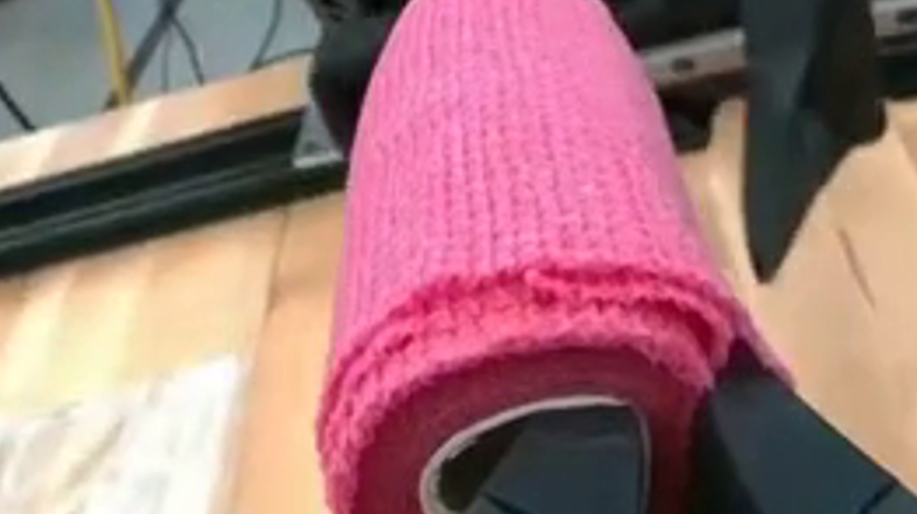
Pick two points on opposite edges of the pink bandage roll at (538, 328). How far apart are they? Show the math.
Real size: about 3.6 cm
Opposite edges: (337, 285), (724, 369)
Size in pixels = sqrt((724 - 337)^2 + (369 - 285)^2) = 396 px
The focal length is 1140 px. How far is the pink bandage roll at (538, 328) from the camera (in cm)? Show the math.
Depth = focal length * real size / size in pixels = 1140 * 3.6 / 396 = 10.4 cm
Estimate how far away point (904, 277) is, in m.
0.450
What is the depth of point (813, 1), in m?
0.273
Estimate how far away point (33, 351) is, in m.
0.579
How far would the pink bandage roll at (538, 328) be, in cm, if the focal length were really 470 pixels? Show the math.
Depth = focal length * real size / size in pixels = 470 * 3.6 / 396 = 4.3 cm
